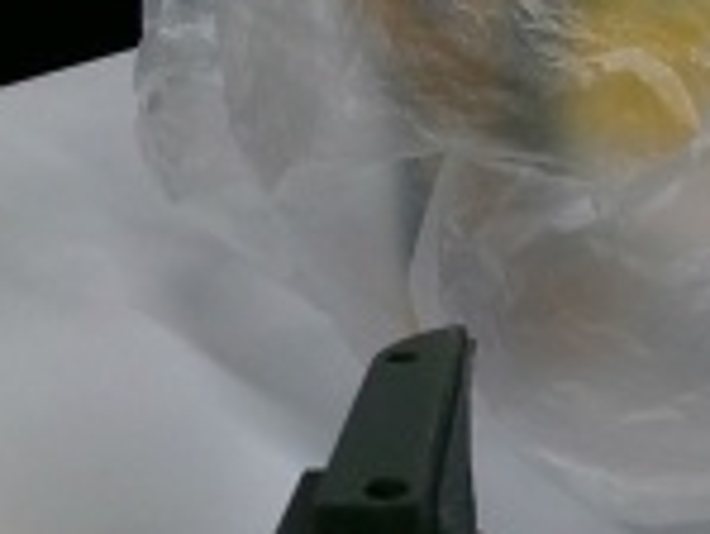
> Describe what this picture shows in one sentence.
A dark gripper finger reaches toward crumpled translucent plastic with blurry yellow and orange-brown contents, resting on a white surface.
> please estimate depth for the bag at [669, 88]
22 centimetres
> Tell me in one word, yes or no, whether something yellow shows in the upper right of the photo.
Yes
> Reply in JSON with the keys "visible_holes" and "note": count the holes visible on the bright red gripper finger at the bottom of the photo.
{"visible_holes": 2, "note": "The gripper finger is dark grey or black, not bright red."}
